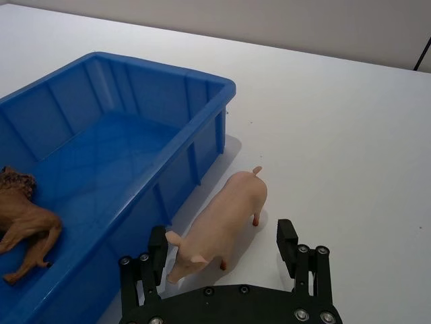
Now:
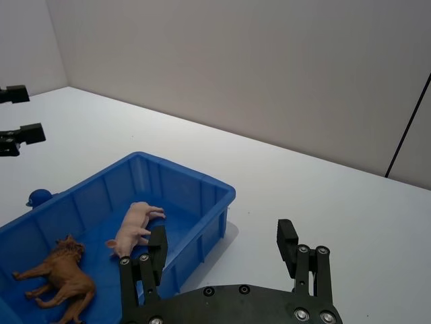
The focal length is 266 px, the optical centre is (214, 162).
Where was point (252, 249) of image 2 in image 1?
[261, 164]
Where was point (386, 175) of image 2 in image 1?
[416, 68]
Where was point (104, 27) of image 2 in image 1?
out of view
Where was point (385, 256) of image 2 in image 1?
[430, 157]
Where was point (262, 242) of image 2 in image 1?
[274, 155]
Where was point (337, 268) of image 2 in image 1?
[372, 176]
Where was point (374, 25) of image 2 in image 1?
out of view
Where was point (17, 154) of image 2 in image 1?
out of view
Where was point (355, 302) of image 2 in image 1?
[402, 213]
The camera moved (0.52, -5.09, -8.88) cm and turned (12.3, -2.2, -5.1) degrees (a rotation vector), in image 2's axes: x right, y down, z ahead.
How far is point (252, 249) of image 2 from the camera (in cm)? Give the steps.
Match in image 1: (261, 164)
Lens distortion: small
With the camera's turn undone = (261, 164) rotated by (-12.3, 2.2, 5.1) degrees = (270, 227)
Parallax in y = 227 - 249 = -22 px
Pixels from centre = 227 - 162 = 65 px
Depth = (focal length · move down - pixels from centre · move ahead) / parallax = (266 · (-5.09) - 65 · (-8.88)) / (-22) = (-1353.94 - (-577.2)) / (-22) = -776.74 / (-22) = 35.3 cm
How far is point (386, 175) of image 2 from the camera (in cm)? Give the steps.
Match in image 1: (416, 68)
Lens distortion: small
With the camera's turn undone = (416, 68) rotated by (-12.3, 2.2, 5.1) degrees = (428, 145)
Parallax in x = 428 - 386 = 42 px
Pixels from centre = 428 - 214 = 214 px
Depth = (focal length · move right - pixels from centre · move ahead) / parallax = (266 · 0.52 - 214 · (-8.88)) / 42 = (138.32 - (-1900.32)) / 42 = 2038.64 / 42 = 48.5 cm
